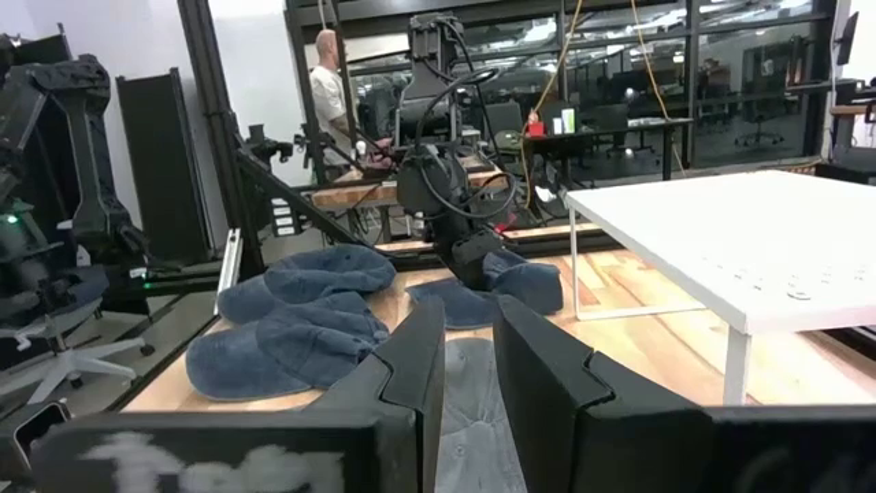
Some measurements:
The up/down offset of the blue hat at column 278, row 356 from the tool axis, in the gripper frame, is 21.6 centimeters down.
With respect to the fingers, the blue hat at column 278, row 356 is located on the left.
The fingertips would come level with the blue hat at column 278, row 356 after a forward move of 29.2 centimeters.
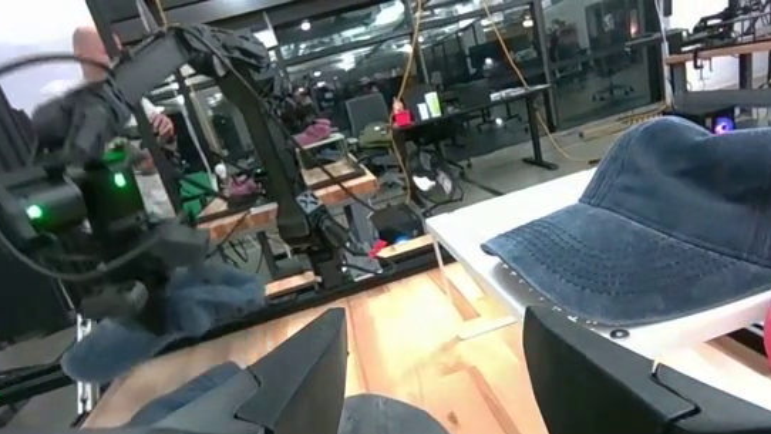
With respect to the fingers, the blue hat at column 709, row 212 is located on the right.
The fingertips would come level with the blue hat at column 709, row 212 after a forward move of 14.3 centimeters.
